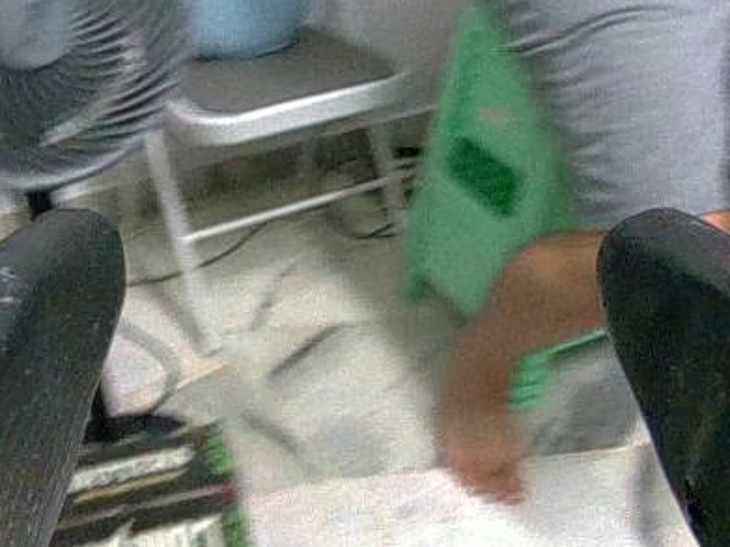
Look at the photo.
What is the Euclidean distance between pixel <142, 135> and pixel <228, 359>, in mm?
633 mm
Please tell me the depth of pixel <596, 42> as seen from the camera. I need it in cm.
75.7 cm
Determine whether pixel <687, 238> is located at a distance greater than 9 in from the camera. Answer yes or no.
no
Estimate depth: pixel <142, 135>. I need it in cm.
58.8 cm
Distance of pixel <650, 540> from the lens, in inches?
38.6 in
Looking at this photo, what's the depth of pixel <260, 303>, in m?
1.278 m
